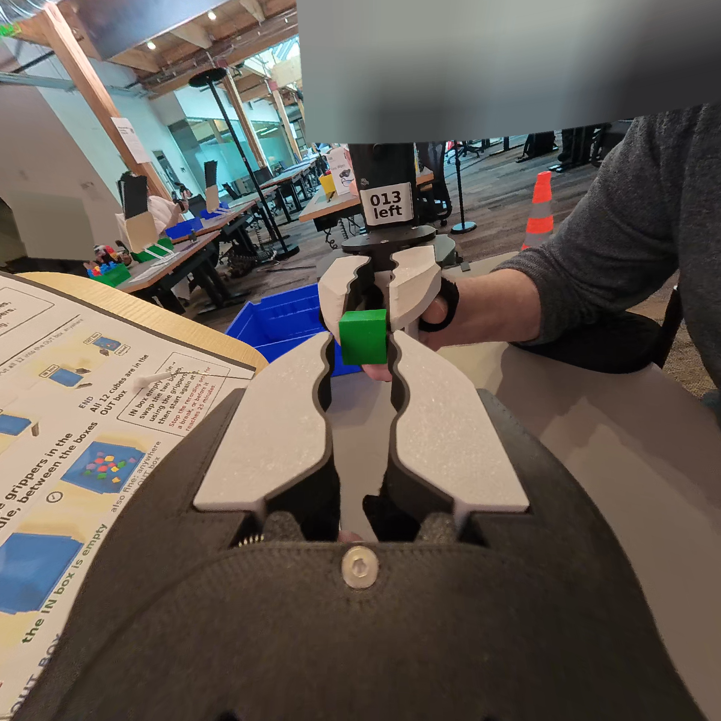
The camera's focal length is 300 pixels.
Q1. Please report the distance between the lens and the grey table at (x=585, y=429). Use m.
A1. 0.340 m, roughly.

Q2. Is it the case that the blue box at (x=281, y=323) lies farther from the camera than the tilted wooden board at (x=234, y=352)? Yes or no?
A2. Yes.

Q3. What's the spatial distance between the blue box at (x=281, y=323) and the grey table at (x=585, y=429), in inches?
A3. It comes to 23.4 in.

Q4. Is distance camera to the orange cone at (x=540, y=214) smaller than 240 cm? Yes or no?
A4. Yes.

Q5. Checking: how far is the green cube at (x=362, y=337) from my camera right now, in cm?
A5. Looks like 13.0 cm.

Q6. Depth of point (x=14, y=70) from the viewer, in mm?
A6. Somewhere near 4230 mm.

